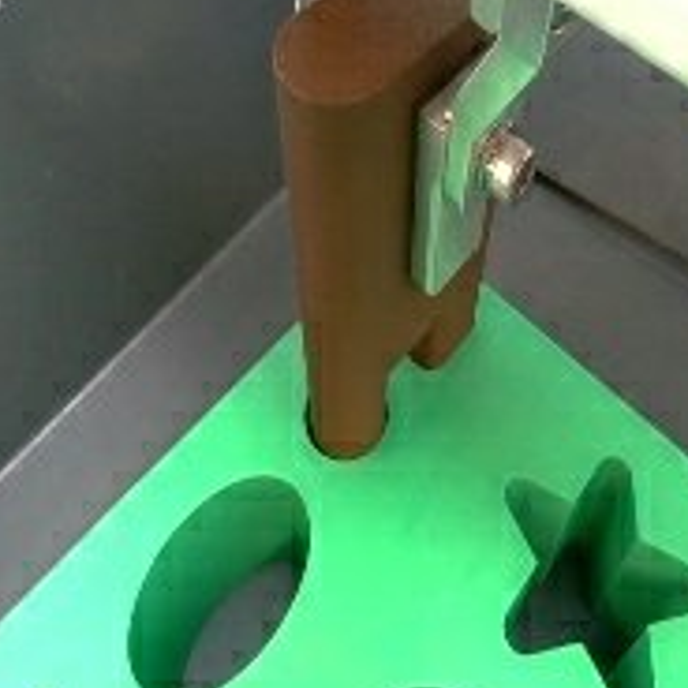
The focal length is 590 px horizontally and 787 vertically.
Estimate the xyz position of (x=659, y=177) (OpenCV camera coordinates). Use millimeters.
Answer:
(152, -60, 272)

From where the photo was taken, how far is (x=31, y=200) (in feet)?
0.75

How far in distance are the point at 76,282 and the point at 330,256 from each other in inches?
6.56

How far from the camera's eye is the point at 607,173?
28.5 cm

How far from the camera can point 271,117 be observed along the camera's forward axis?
299 millimetres

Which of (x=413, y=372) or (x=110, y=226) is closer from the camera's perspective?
(x=413, y=372)

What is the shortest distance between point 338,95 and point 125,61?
0.17 metres

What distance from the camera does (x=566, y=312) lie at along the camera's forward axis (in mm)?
264

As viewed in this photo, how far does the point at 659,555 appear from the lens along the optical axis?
15.3cm

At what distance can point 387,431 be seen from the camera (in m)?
0.18

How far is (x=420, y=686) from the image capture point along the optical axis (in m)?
0.14

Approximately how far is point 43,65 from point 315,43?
15.9cm

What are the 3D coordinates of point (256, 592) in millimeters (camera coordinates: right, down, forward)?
(-30, 65, 206)

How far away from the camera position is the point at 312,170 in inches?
4.41

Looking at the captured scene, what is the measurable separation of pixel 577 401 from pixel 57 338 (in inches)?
8.12

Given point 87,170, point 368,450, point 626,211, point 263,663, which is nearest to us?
point 263,663

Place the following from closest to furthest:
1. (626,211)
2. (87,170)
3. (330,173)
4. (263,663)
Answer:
(330,173) → (263,663) → (87,170) → (626,211)

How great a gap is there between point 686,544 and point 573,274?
13.9cm

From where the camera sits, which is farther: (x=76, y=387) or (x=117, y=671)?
(x=76, y=387)

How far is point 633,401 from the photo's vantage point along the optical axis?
24.0 centimetres

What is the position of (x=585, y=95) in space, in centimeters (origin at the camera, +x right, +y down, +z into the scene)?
(12.3, -9.5, 28.8)

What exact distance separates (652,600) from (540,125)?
0.20 metres

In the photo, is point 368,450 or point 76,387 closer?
point 368,450
